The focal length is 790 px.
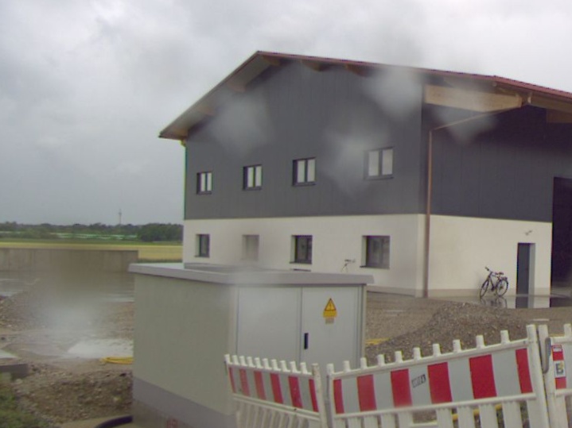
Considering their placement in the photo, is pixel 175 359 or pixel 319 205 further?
pixel 319 205

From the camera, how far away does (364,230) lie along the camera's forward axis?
32177 millimetres

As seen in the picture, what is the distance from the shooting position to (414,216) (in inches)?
1154

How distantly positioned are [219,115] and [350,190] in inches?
528

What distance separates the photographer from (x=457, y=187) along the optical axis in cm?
3005

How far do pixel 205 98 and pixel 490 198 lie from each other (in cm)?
1861

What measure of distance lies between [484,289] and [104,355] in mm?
19175

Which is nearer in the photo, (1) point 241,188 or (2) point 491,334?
(2) point 491,334

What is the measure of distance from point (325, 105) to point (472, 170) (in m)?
7.71

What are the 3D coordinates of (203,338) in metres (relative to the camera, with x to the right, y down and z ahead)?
(-0.98, 1.47, 9.91)

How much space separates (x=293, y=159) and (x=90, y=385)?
83.8ft

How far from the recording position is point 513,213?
104 feet

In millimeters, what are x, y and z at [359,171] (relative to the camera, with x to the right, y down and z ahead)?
(3065, -1715, 32533)

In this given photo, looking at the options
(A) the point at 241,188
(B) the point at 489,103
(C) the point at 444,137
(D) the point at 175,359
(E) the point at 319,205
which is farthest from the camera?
(A) the point at 241,188

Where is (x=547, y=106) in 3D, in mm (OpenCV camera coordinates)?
(11099, -4477, 32588)

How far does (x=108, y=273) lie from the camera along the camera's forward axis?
47.1m

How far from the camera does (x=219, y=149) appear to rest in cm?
4424

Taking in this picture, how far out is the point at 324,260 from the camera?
3480 centimetres

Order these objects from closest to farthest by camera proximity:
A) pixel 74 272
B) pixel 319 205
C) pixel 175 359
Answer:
pixel 175 359 → pixel 319 205 → pixel 74 272

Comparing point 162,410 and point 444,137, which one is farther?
point 444,137

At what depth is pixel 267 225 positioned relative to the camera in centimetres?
3934

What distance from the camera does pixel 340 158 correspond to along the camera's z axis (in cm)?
3383

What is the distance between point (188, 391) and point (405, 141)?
21119 mm
